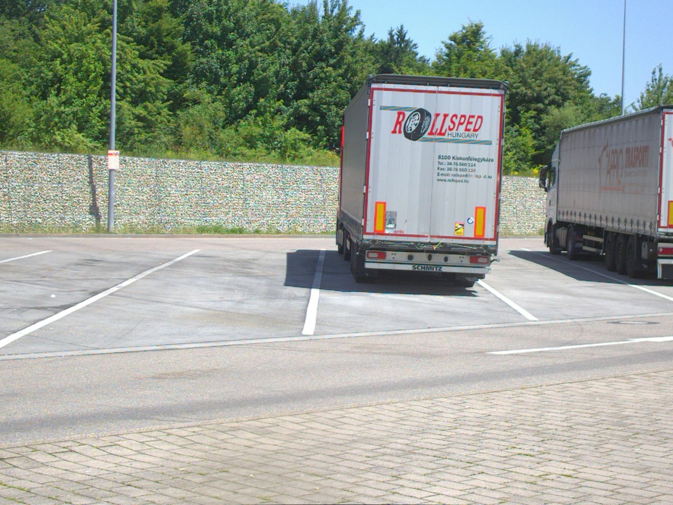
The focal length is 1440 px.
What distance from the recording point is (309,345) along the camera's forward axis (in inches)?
693

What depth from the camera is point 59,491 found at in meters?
7.19

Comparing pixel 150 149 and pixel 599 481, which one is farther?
pixel 150 149

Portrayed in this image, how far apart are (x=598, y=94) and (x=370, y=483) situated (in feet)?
222

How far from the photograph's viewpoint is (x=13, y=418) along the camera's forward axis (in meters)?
10.5

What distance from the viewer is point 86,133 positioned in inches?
1976

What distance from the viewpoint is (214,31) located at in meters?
57.2

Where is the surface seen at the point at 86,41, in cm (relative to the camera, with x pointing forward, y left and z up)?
(5239, 911, 760)

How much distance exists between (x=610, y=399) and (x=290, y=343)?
7.02 metres

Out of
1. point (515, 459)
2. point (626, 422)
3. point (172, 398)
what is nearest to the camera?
point (515, 459)

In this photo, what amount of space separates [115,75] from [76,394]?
41.9 metres

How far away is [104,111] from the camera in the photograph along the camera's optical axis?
2031 inches

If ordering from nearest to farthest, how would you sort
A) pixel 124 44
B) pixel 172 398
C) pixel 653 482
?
pixel 653 482, pixel 172 398, pixel 124 44

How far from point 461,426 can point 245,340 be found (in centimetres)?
868

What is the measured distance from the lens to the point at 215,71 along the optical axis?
5607cm

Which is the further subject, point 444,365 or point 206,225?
point 206,225

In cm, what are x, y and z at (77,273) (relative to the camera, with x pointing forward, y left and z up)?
(2840, 510, -41)

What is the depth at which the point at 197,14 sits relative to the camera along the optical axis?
57.1m

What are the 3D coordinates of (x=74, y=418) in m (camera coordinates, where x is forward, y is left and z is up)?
(10.61, 1.93, -1.21)

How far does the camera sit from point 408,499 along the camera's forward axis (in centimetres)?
728

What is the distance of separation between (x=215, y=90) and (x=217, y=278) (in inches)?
1060

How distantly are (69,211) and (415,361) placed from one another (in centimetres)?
3339

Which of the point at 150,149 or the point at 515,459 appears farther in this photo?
the point at 150,149
